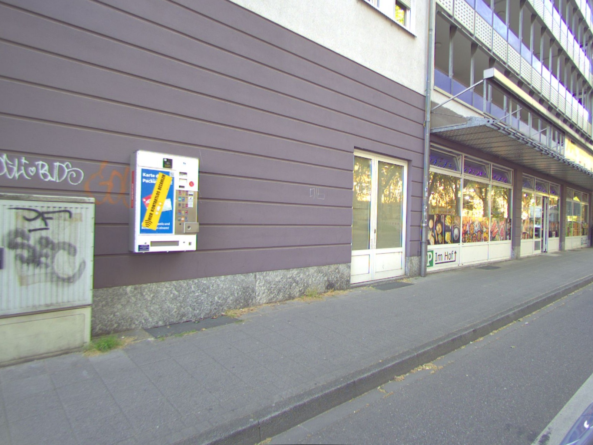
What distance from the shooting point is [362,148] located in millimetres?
6812

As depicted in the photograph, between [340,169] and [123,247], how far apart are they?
11.9 ft

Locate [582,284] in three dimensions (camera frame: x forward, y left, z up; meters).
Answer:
(8.39, -6.70, -1.39)

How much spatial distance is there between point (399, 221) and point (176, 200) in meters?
5.15

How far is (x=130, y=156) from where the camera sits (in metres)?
4.04

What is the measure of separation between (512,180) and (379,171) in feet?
25.3

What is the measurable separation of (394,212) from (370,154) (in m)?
1.40

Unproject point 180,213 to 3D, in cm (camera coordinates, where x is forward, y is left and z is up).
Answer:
(413, 128, 9)

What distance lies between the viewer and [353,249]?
6.74m

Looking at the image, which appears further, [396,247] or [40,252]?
[396,247]

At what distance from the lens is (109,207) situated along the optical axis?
155 inches

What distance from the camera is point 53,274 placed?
10.9 feet

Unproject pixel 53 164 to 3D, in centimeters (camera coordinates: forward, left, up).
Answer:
(358, 231, 54)

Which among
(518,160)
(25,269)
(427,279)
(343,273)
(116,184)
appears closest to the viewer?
(25,269)

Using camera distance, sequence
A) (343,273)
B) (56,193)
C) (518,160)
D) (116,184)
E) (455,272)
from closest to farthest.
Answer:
(56,193) → (116,184) → (343,273) → (455,272) → (518,160)

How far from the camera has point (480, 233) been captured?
34.4 ft

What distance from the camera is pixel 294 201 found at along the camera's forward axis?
5629mm

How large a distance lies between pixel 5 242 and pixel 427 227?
7.20 m

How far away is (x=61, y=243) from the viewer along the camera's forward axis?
3363 millimetres

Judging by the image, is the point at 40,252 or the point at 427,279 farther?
the point at 427,279

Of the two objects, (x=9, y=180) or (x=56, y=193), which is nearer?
(x=9, y=180)

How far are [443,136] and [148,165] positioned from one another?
7.01 metres

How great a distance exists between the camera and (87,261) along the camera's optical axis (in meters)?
3.49
